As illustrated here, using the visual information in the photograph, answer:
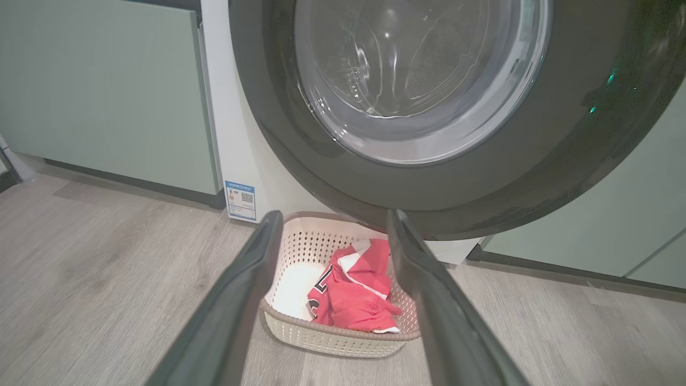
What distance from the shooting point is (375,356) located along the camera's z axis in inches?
19.12

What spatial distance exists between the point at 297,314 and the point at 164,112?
0.497 m

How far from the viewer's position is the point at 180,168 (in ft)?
2.019

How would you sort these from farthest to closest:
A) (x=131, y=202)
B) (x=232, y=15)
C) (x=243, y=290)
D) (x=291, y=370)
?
(x=131, y=202) > (x=291, y=370) > (x=232, y=15) > (x=243, y=290)

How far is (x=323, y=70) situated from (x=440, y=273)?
0.462 metres

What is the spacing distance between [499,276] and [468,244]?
204 mm

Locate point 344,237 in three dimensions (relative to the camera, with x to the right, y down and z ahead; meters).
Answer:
(0.002, 0.077, 0.596)

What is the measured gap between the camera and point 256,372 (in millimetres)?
459

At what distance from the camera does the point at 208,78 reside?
1.546 ft

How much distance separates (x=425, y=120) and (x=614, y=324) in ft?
2.576

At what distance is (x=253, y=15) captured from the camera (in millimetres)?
359

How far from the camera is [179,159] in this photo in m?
0.597

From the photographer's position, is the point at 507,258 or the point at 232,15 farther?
the point at 507,258

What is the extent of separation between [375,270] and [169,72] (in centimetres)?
55.0

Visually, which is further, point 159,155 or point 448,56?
point 159,155

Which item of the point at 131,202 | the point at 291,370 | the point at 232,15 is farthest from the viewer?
the point at 131,202

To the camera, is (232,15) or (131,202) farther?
(131,202)

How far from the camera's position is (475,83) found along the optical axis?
1.406 feet

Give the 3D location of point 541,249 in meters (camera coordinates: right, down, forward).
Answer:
(0.499, 0.116, 0.645)

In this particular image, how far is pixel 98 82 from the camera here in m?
0.497

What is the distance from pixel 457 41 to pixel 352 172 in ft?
0.873

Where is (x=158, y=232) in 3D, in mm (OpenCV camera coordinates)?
(-474, 73, 658)

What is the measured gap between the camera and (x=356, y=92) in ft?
1.571
